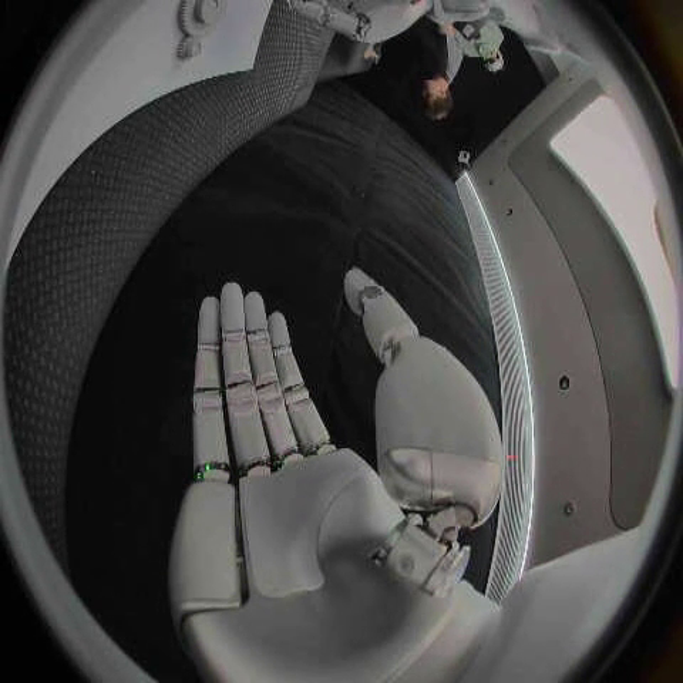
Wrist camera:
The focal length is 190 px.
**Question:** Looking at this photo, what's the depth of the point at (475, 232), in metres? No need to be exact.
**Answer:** 2.02m

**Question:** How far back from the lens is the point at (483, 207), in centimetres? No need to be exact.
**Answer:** 201cm

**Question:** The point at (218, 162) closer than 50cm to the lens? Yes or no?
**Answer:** Yes

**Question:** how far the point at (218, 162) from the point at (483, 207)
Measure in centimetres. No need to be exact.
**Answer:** 318cm

